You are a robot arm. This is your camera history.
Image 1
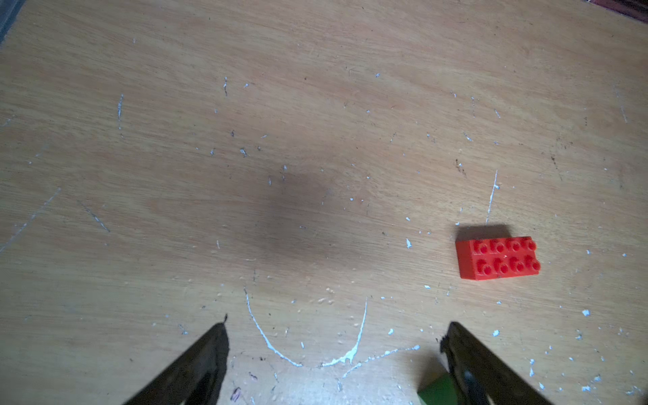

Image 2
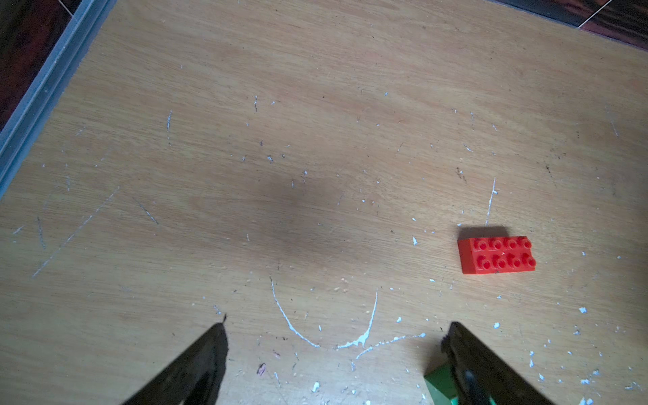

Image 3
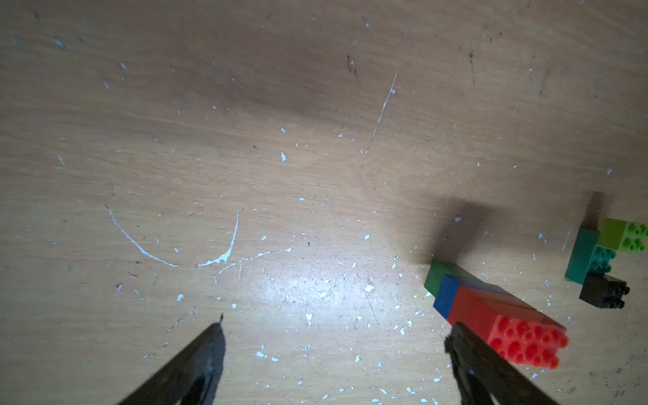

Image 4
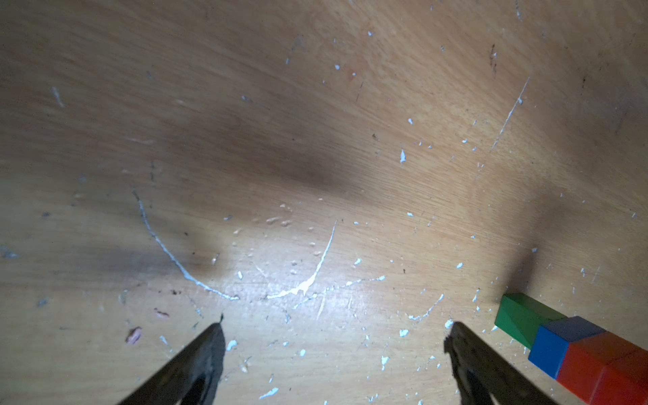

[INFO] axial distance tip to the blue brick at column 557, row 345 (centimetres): 4.8
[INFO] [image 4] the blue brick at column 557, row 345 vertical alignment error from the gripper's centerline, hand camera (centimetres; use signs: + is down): 8.2
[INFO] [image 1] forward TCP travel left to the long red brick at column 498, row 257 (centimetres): 9.5
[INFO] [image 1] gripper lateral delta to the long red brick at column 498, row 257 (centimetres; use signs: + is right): 14.6
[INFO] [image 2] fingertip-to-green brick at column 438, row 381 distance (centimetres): 15.8
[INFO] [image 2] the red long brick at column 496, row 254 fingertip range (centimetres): 20.3
